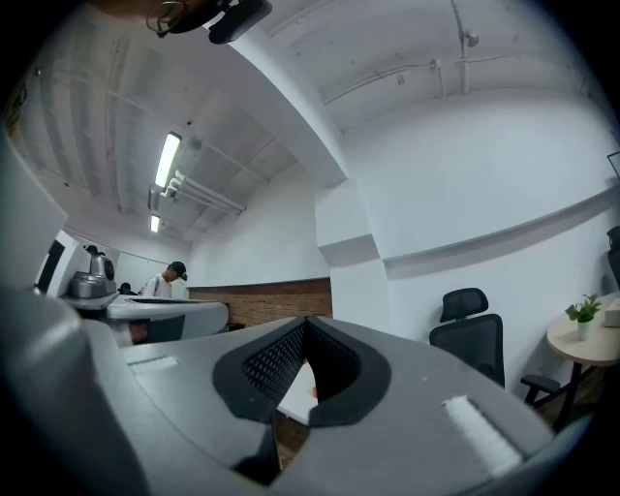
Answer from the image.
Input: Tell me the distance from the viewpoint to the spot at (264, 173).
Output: 223.7 cm
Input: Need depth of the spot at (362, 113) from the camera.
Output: 136.3 cm
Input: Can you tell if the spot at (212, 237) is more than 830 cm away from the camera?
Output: No
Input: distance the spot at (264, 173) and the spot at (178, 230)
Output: 392.5 cm
